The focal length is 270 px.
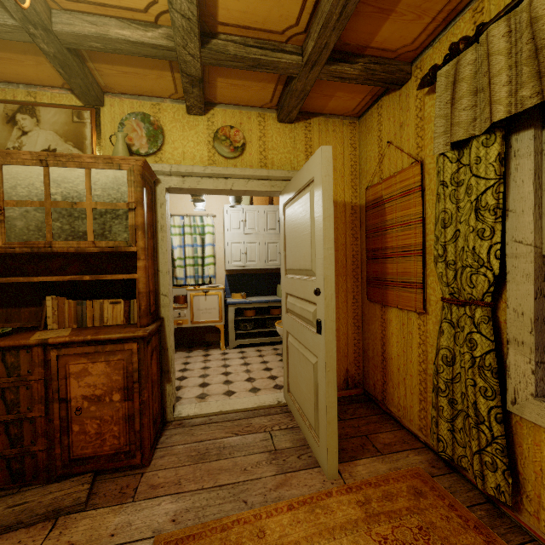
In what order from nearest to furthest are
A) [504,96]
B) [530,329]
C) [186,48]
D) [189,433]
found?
[504,96], [530,329], [186,48], [189,433]

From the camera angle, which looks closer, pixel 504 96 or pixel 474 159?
pixel 504 96

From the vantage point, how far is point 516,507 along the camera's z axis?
1442 mm

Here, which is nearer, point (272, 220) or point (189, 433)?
point (189, 433)

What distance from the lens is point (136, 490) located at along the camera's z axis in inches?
67.7

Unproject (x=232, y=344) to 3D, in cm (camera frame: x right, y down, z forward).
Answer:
(-67, 122, 461)

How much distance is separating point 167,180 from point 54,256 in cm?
111

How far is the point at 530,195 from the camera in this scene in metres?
1.33

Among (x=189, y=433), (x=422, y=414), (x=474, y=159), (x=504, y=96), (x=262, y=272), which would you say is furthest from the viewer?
(x=262, y=272)

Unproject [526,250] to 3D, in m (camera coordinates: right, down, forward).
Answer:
(1.26, -0.11, 1.35)

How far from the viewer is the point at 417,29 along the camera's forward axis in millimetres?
1795

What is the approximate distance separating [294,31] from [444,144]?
1.21 m

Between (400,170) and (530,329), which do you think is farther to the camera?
(400,170)

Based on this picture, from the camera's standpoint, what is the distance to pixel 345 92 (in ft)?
7.98

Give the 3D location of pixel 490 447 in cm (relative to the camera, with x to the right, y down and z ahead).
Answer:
(117, 93, 145)

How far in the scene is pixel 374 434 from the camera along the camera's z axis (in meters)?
2.22

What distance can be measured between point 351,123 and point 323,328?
2.26 m

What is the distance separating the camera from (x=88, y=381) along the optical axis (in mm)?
1833

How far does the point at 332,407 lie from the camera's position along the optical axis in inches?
67.6

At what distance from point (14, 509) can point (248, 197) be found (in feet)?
14.4

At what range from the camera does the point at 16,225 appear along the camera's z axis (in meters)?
1.85

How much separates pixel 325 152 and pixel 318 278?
79 cm

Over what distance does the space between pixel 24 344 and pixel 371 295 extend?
2.72m
